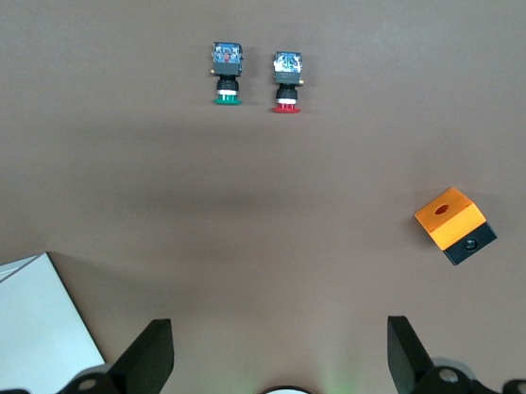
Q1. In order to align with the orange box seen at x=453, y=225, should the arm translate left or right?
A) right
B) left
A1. A

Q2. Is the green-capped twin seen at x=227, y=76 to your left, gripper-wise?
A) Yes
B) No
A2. A

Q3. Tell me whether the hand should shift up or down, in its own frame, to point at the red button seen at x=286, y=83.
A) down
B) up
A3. B

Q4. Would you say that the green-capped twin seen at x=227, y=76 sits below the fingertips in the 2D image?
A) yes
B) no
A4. B

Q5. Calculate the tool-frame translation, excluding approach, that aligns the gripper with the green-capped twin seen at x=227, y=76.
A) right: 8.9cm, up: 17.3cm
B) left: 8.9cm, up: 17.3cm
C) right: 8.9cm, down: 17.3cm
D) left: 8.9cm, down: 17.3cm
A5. B

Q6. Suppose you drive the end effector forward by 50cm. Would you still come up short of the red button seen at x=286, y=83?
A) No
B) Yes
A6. A

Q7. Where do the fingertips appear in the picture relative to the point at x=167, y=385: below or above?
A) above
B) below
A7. A

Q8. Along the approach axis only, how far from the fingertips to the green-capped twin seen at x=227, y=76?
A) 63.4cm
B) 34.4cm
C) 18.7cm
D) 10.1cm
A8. B

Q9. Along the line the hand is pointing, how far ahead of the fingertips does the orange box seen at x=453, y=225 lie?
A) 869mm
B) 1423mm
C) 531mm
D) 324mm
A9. D

